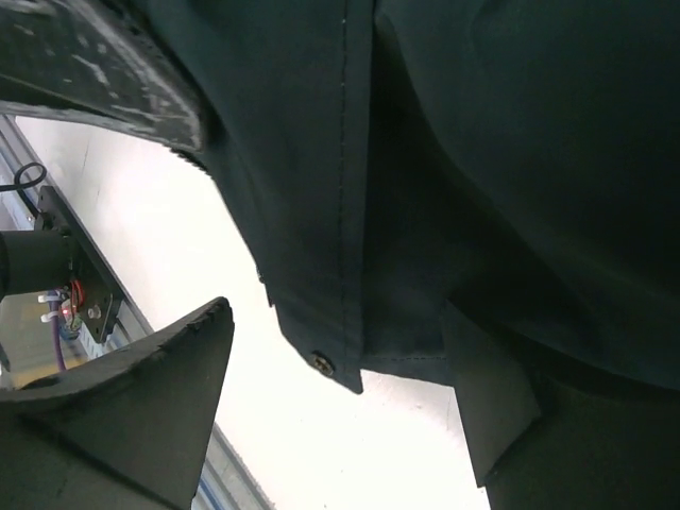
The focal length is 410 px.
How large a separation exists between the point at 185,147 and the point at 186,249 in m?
0.226

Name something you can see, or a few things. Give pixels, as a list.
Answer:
- metal snap (322, 363)

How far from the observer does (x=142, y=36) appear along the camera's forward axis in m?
0.079

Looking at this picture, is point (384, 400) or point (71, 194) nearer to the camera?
point (384, 400)

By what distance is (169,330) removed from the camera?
4.25 inches

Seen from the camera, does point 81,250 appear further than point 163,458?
Yes

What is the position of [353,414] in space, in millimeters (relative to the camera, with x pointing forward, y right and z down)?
(222, 6, 84)

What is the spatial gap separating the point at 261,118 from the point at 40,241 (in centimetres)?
41.0

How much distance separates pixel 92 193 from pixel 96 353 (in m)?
0.165

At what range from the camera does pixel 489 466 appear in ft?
0.343

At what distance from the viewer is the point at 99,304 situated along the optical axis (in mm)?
391

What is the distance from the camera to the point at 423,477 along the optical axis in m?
0.199

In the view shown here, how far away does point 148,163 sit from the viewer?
0.333 meters

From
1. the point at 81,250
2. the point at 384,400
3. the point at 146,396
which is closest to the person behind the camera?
the point at 146,396

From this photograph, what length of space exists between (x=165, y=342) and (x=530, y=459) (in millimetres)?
84

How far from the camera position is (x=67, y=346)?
466 millimetres

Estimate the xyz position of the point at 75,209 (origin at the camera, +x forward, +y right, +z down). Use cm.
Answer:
(42.6, -27.6, -5.0)

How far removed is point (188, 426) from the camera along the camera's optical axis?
4.18 inches
